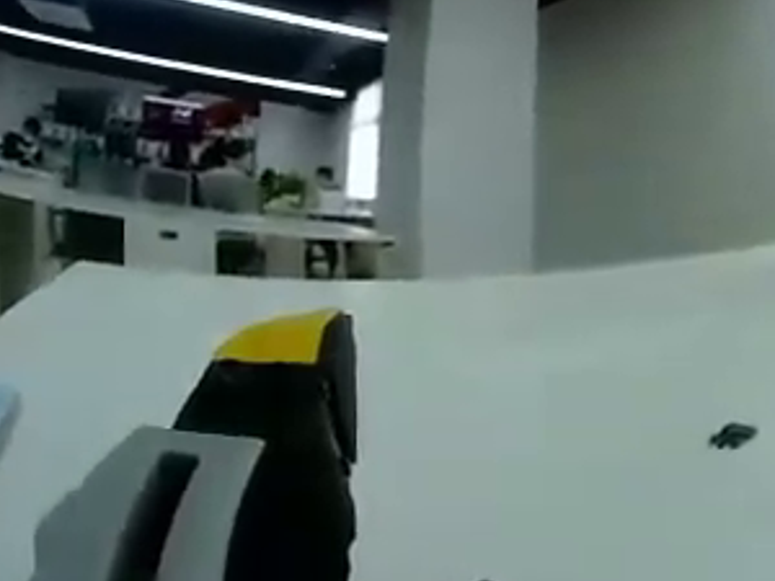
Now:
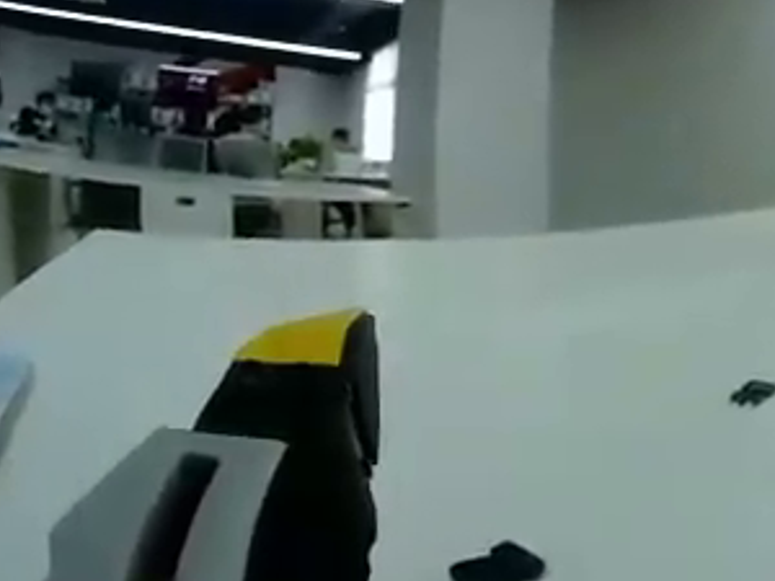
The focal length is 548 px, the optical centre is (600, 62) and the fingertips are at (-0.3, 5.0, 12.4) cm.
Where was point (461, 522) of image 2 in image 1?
[442, 559]
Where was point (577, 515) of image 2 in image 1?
[559, 550]
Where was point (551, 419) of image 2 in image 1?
[533, 458]
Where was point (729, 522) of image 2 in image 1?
[710, 559]
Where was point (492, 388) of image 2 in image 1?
[474, 427]
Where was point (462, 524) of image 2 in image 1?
[443, 561]
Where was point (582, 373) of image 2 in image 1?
[564, 414]
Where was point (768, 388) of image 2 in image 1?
[747, 431]
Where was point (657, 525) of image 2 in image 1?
[638, 562]
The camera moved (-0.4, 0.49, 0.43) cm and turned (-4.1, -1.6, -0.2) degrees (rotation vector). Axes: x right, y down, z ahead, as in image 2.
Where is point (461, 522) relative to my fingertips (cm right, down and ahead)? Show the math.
Same point in image 1: (442, 559)
Lens distortion: too large to triangulate
Estimated depth ≈ 14.7 cm
Right of the camera ≈ -5.3 cm
Down from the camera ≈ 17.4 cm
Offset = (right, down, depth) - fingertips = (-5.3, 17.4, 14.7) - (-0.3, 5.0, 12.4) = (-5.0, 12.4, 2.3) cm
Between the fingers? no
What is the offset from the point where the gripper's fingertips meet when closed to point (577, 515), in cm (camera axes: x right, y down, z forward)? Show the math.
Same point in image 1: (559, 550)
Lens distortion: too large to triangulate
Estimated depth ≈ 15.9 cm
Right of the camera ≈ -0.9 cm
Down from the camera ≈ 17.6 cm
Offset = (right, down, depth) - fingertips = (-0.9, 17.6, 15.9) - (-0.3, 5.0, 12.4) = (-0.6, 12.6, 3.5) cm
Between the fingers? no
